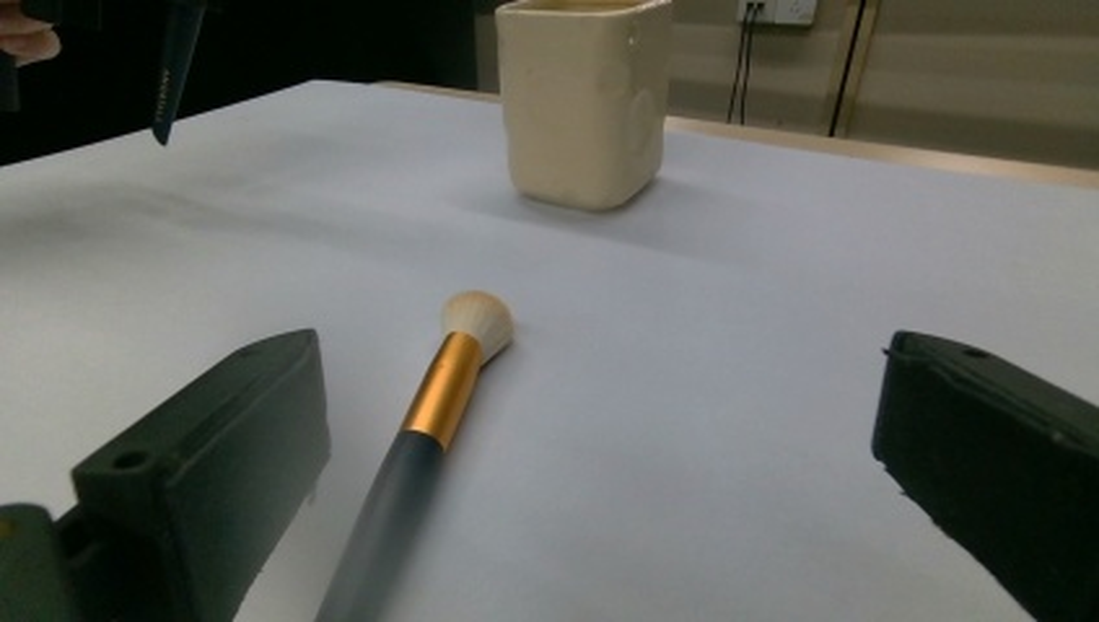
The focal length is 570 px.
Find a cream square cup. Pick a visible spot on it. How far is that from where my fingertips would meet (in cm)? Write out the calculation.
Where the fingertips would meet: at (592, 342), depth ~ 11.2 cm
Cream square cup: at (584, 47), depth ~ 28.0 cm
Ahead = object depth - fingertip depth = 28.0 - 11.2 = 16.8 cm
Right of the fingertips ~ 0.9 cm
Down from the fingertips ~ -13.7 cm
Distance = sqrt(ahead**2 + right**2 + down**2) = sqrt(16.8**2 + 0.9**2 + (-13.7)**2) = 21.7 cm
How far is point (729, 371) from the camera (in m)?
0.218
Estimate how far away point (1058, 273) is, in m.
0.261
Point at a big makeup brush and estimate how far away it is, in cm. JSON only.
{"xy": [478, 327], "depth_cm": 21.5}
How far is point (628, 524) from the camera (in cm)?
16.6
